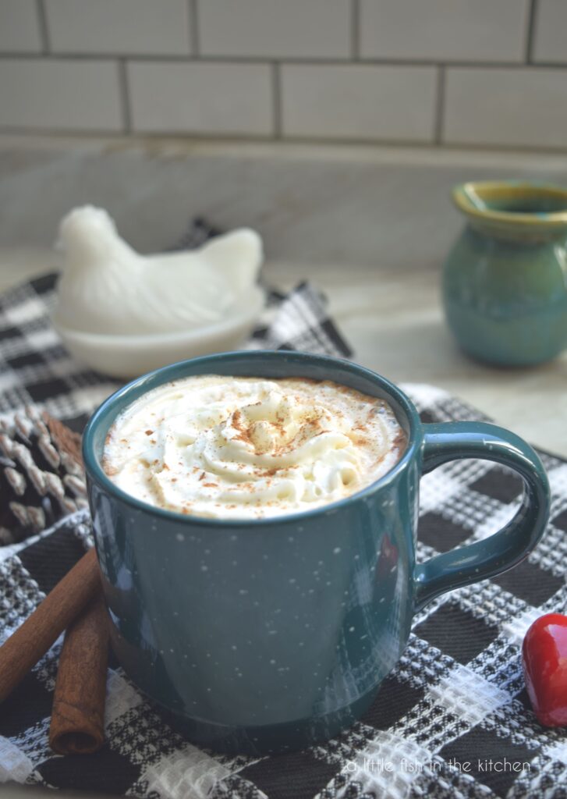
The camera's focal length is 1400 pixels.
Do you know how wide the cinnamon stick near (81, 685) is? To grasp the cinnamon stick near (81, 685), the gripper must open about 14 millimeters.
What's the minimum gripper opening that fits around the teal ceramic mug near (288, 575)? The span of the teal ceramic mug near (288, 575) from edge to edge is 106 millimeters.
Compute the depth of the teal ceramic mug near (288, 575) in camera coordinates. The picture puts the teal ceramic mug near (288, 575) at a depth of 364 millimeters.
